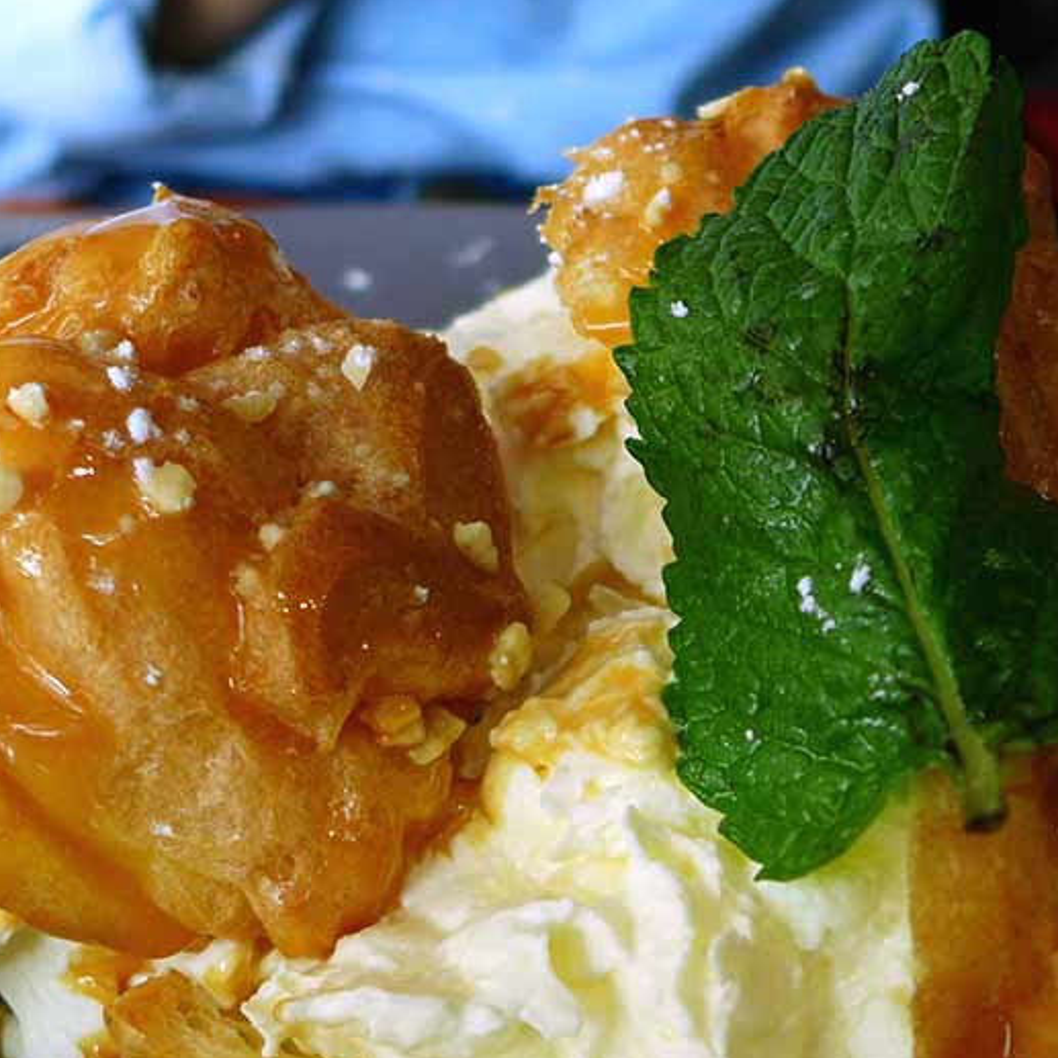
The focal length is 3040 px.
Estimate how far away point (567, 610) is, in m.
0.252
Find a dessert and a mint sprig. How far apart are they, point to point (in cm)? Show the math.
Dessert: pixel (598, 766), depth ~ 23.4 cm
Mint sprig: pixel (874, 481), depth ~ 22.3 cm
Gap in the image plane ~ 2.9 cm
Depth gap = 23.4 - 22.3 = 1.1 cm
Total distance = sqrt(gap in the image plane**2 + depth gap**2) = sqrt(2.9**2 + 1.1**2) = 3.1 cm
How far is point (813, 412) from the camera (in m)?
0.226
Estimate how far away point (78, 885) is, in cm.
23.5
